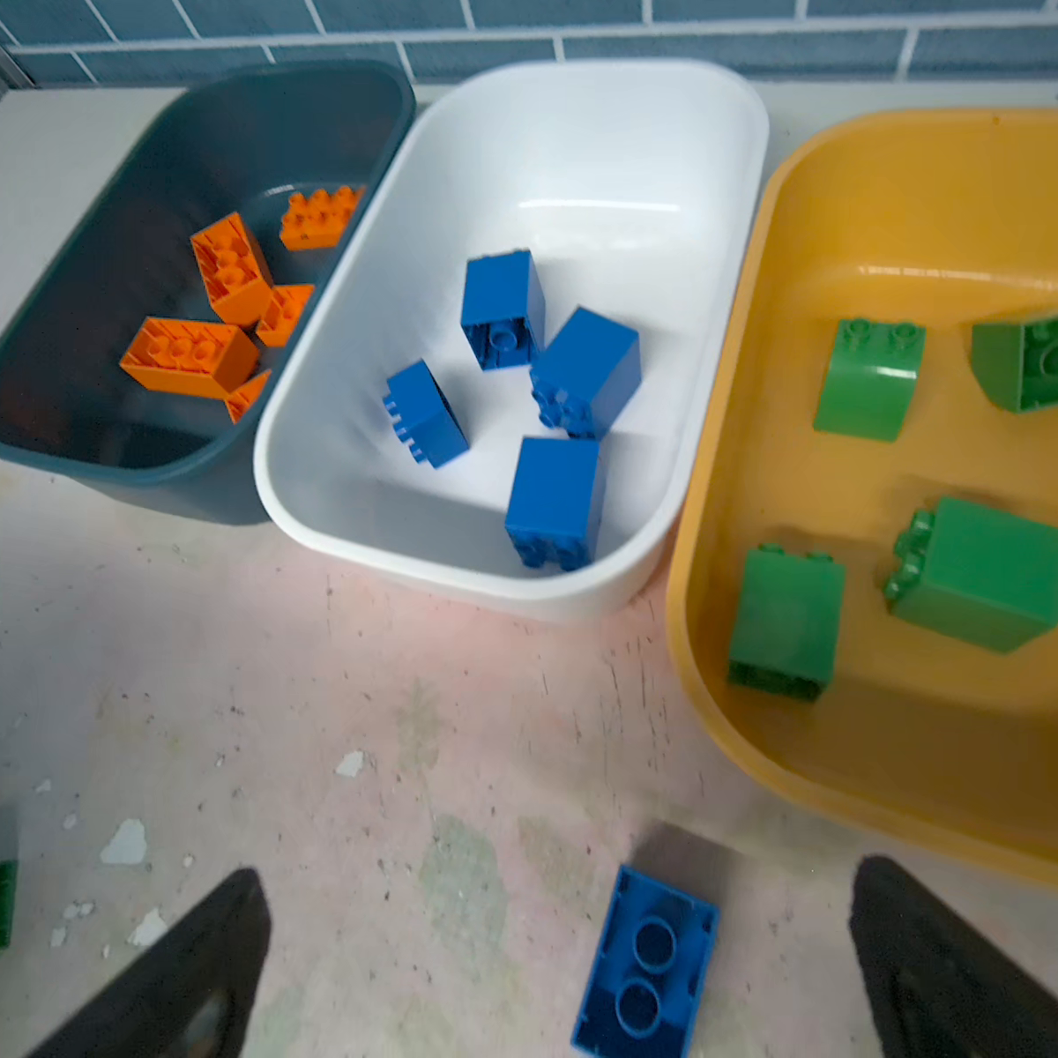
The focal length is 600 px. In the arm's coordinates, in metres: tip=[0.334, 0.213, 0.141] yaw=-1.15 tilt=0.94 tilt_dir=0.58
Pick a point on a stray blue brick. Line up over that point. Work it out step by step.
Stray blue brick: pixel (659, 923)
Where the gripper would land: (619, 879)
Error right in the image ≈ 0.011 m
Error up in the image ≈ -0.012 m
Image right, in the arm's axes = (cos(yaw), sin(yaw)) = (cos(-1.15), sin(-1.15)) = (0.408, -0.913)
Image up, in the arm's axes = (-sin(yaw), cos(yaw)) = (0.913, 0.408)
Move = error right · image right + error up · image up = 0.011 · (0.408, -0.913) + (-0.012) · (0.913, 0.408) = (-0.006, -0.015) m
Target = tip + move = (0.334, 0.213) + (-0.006, -0.015) = (0.328, 0.198) m
Length of the move = √((-0.006)² + (-0.015)²) = 0.016 m
Already lined up (within 0.02 m)? 0.016 < 0.02, so yes
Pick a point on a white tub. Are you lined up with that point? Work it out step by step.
White tub: pixel (594, 163)
Where the gripper would land: (619, 879)
Error right in the image ≈ 0.006 m (as if seen from straight overhead; perspective puts the point's pixel left of the landing spot)
Error up in the image ≈ 0.310 m
Image right, in the arm's axes = (cos(yaw), sin(yaw)) = (cos(-1.15), sin(-1.15)) = (0.408, -0.913)
Image up, in the arm's axes = (-sin(yaw), cos(yaw)) = (0.913, 0.408)
Move = error right · image right + error up · image up = 0.006 · (0.408, -0.913) + 0.310 · (0.913, 0.408) = (0.285, 0.121) m
Target = tip + move = (0.334, 0.213) + (0.285, 0.121) = (0.619, 0.334) m
Length of the move = √(0.285² + 0.121²) = 0.310 m
Lined up (within 0.02 m)? 0.310 ≥ 0.02, so no
